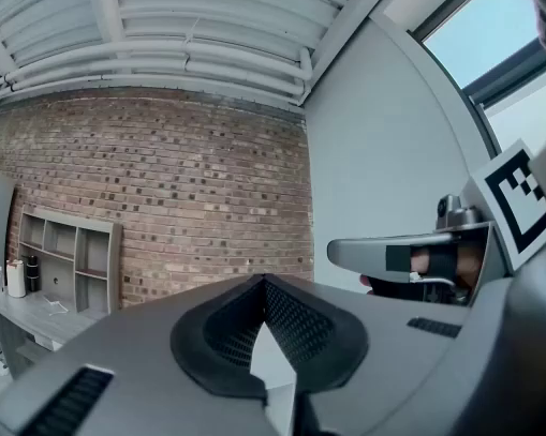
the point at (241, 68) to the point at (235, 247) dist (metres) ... 1.388
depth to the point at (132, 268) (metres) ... 0.797
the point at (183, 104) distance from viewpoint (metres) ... 1.021
